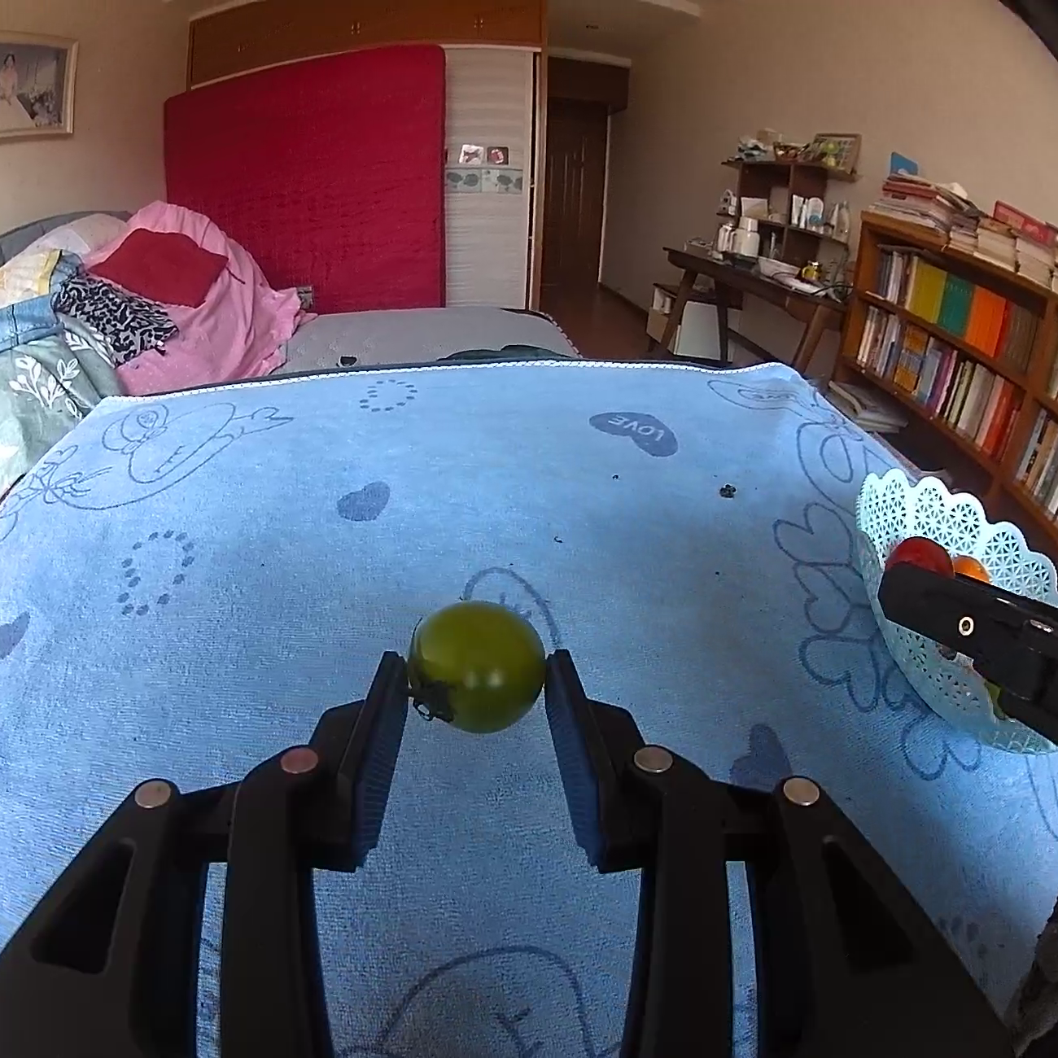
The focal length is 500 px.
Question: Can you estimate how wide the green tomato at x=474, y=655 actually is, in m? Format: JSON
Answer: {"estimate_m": 0.033}

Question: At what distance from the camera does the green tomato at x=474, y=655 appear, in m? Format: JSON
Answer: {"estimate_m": 0.114}

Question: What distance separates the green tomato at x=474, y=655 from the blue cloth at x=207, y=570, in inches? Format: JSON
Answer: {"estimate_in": 7.4}

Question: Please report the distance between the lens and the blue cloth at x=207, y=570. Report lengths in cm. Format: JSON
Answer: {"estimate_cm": 23.7}

